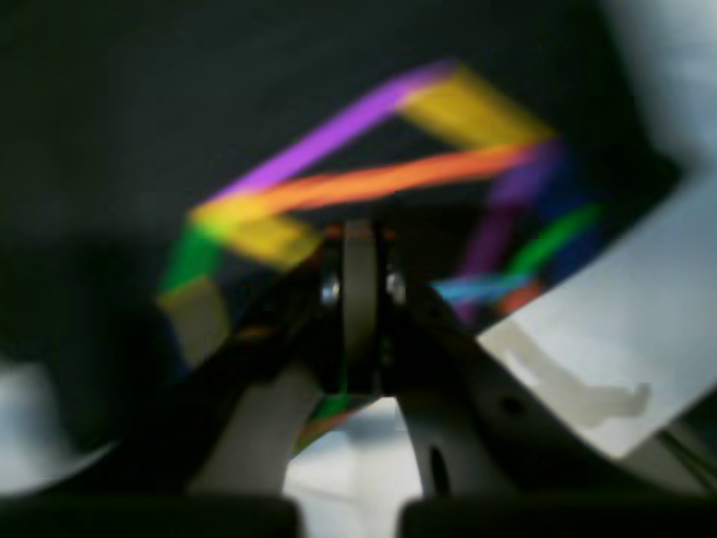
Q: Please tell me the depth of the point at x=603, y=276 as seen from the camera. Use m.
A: About 0.148 m.
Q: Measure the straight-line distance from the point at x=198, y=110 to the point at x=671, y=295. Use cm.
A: About 17.9 cm.
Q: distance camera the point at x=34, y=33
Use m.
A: About 0.124 m.
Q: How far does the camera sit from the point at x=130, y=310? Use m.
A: About 0.157 m.
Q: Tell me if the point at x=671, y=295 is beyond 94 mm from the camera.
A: Yes.
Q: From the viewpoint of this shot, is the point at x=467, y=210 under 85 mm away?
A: No.
